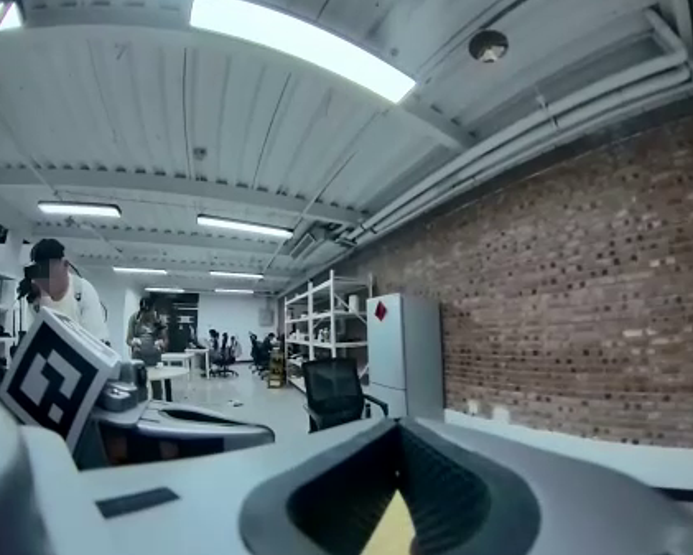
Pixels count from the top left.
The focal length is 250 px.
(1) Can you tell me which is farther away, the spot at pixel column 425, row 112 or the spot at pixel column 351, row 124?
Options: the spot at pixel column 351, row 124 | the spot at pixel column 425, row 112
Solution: the spot at pixel column 351, row 124
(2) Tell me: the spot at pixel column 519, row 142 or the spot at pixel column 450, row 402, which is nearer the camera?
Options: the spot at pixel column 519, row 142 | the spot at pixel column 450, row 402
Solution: the spot at pixel column 519, row 142
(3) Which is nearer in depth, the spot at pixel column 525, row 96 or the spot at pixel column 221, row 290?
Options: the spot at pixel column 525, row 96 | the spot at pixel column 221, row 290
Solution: the spot at pixel column 525, row 96
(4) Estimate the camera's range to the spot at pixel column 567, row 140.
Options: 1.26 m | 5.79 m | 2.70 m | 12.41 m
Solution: 1.26 m
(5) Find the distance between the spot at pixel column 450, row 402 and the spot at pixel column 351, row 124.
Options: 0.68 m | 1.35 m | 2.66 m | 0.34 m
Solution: 2.66 m
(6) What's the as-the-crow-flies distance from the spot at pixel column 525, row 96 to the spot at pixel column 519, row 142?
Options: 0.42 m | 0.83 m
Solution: 0.42 m
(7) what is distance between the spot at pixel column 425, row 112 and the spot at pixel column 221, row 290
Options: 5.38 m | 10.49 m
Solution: 5.38 m
